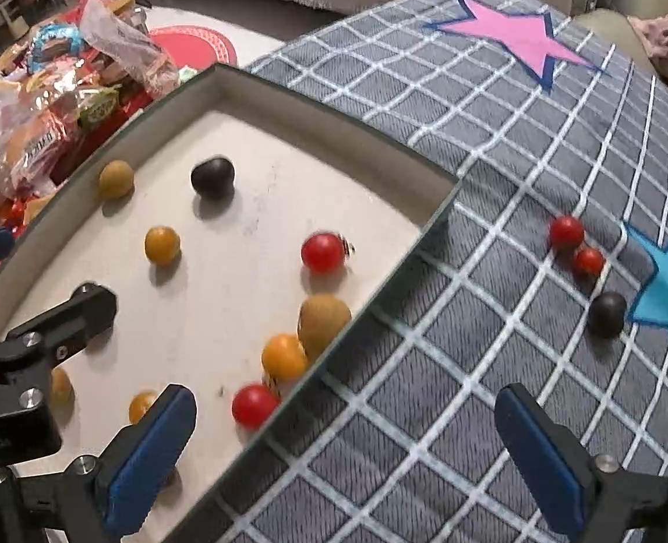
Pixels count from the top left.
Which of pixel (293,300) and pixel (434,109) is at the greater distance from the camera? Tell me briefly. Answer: Pixel (434,109) is farther.
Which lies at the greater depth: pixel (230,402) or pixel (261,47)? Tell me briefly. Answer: Pixel (261,47) is further away.
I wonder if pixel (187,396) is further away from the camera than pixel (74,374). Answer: No.
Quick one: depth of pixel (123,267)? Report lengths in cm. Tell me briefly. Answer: It's 19.7cm away.
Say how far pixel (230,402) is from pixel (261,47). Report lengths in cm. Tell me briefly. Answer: Somewhere around 145.4cm.
